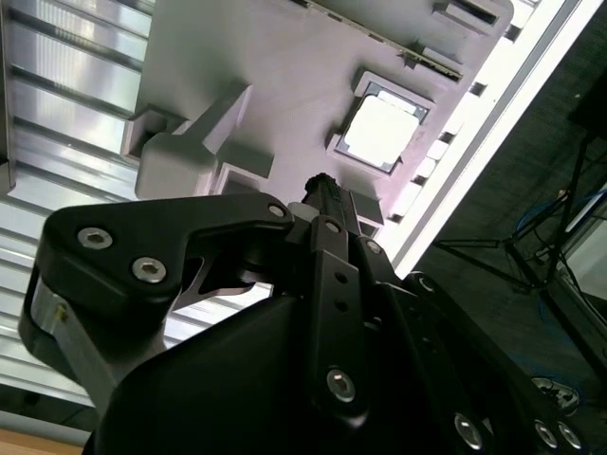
1. Find the distance between the cpu at (379, 128) and the camera.
A: 12.3 centimetres B: 26.6 centimetres
B
2. Pick the farther one: the spot at pixel (580, 409) or the spot at pixel (340, 371).
A: the spot at pixel (580, 409) B: the spot at pixel (340, 371)
A
3. Verify: the spot at pixel (564, 380) has smaller depth from the camera than the spot at pixel (165, 365).
A: Yes B: No
B
4. distance the cpu at (379, 128) and the spot at pixel (564, 380)
A: 108.1 centimetres B: 202.0 centimetres C: 30.9 centimetres D: 57.8 centimetres
B
5. Estimate how far from the lens the spot at pixel (179, 413) is.
A: 5.6 centimetres B: 11.3 centimetres
A
6. Please compare the spot at pixel (160, 288) and the spot at pixel (354, 69) and say which is nearer to the camera.
A: the spot at pixel (354, 69) B: the spot at pixel (160, 288)
B
